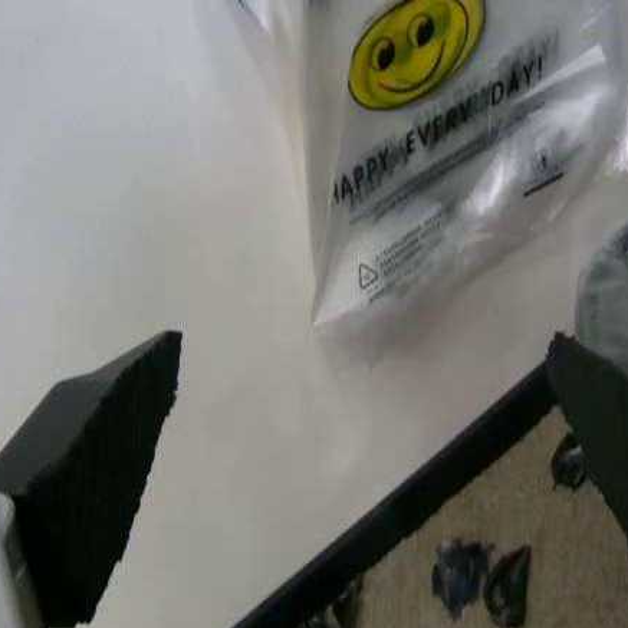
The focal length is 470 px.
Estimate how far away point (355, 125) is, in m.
0.412
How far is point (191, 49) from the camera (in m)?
0.374
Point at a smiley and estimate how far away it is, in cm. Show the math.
Pixel: (420, 42)
Endpoints: (354, 54), (470, 54)
Apparent size = 470 - 354 = 116 px
Actual size ≈ 10.1 cm
Distance from the camera = focal length · actual size / apparent size = 470 · 10.1 / 116 = 40.9 cm
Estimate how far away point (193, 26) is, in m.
0.371
